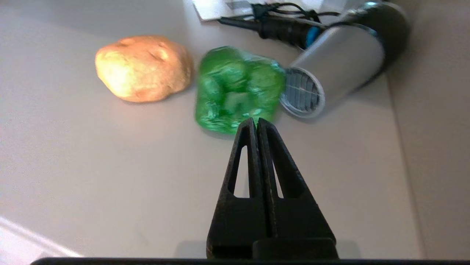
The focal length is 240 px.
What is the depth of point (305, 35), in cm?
32.8
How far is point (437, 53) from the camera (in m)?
0.22
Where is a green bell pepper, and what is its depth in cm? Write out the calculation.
Pixel: (238, 94)
Edges: (225, 133), (249, 53)
Span in pixels = sqrt((249 - 225)^2 + (133 - 53)^2) = 84 px
Physical span: about 6.6 cm
Depth = focal length * physical span / span in pixels = 240 * 6.6 / 84 = 18.9 cm
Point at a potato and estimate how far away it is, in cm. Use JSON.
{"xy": [144, 68], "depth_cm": 21.6}
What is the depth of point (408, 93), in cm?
24.7
